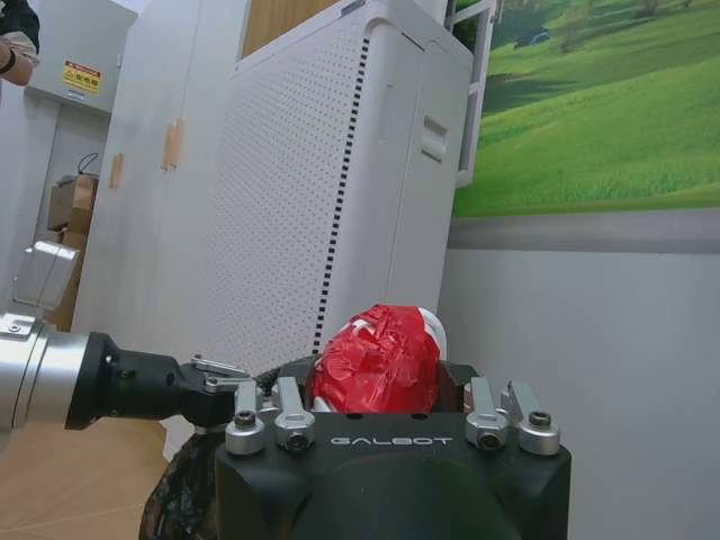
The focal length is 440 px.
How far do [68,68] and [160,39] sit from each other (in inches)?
47.11

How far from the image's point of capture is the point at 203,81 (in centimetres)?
138.1

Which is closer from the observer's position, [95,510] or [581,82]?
[95,510]

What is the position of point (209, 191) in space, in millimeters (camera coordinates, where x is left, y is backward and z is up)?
(391, -1210, 224)

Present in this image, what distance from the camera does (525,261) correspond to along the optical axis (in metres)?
1.025

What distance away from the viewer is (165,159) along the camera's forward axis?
1.533 m

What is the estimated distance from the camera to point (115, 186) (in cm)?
206.4

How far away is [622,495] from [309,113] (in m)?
0.924

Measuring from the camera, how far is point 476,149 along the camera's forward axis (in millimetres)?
1175

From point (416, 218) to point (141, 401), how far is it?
1.999ft

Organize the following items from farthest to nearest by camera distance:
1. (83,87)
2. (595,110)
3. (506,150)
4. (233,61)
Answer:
(83,87) → (233,61) → (506,150) → (595,110)

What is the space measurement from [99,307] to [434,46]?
1812 millimetres

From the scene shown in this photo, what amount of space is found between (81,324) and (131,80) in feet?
4.031

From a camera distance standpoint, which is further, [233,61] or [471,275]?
[233,61]

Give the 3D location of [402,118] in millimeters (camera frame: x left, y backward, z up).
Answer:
(-89, -776, 273)

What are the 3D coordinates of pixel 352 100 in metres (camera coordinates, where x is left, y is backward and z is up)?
(-0.002, -0.736, 0.289)

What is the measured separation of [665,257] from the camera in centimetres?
81.5

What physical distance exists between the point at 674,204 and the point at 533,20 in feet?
1.971

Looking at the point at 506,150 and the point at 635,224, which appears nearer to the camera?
the point at 635,224

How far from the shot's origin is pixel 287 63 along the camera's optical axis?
3.005 ft

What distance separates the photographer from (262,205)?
904mm

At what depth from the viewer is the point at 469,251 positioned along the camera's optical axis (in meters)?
1.146

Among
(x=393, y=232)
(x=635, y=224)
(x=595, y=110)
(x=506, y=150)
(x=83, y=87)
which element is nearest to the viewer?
(x=393, y=232)
